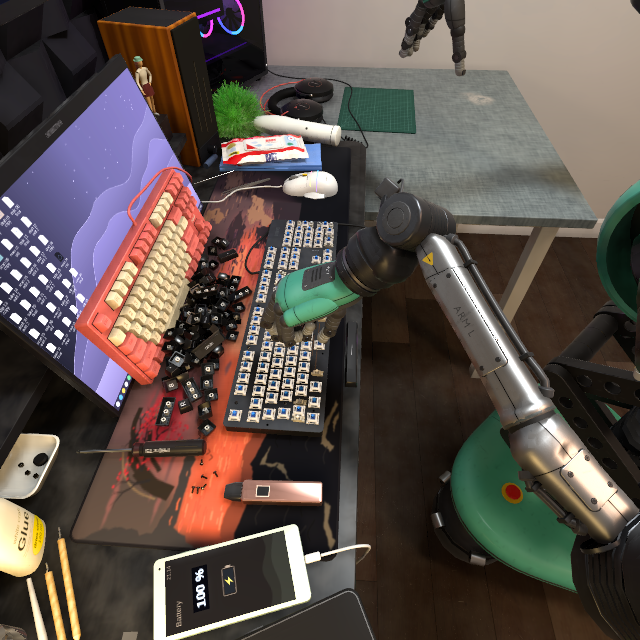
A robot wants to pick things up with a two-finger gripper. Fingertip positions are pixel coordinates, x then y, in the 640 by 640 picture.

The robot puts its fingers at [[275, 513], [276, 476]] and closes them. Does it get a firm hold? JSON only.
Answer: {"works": true}

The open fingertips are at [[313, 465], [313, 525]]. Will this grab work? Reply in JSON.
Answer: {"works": false, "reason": "off_balance"}

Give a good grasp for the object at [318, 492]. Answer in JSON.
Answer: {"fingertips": [[273, 515], [276, 474]]}

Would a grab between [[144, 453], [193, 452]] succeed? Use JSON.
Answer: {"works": false, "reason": "too_narrow"}

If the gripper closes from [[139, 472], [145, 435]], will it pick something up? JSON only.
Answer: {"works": true}

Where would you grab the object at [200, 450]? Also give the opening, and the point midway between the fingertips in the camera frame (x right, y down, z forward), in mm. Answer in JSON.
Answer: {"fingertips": [[139, 468], [147, 437]], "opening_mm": 41, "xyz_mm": [-221, 166, 532]}

